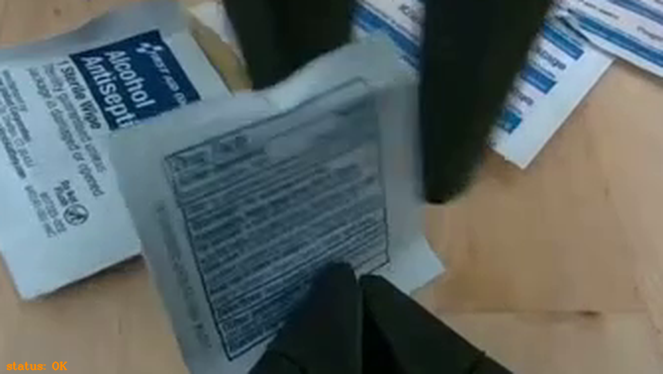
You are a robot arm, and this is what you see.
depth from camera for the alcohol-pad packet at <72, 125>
11.5 cm
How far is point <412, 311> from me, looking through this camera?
9.0 cm
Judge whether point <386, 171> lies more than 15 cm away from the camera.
nope
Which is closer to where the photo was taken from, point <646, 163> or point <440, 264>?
point <440, 264>
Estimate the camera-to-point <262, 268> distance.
9.9 cm
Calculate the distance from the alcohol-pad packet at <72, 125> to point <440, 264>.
7.3 cm
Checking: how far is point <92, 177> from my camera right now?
11.2 cm
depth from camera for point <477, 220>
13.0 cm
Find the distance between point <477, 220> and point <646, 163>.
5.0 cm
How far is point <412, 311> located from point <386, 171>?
2.7 cm
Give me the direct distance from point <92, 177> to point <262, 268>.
3.7 cm
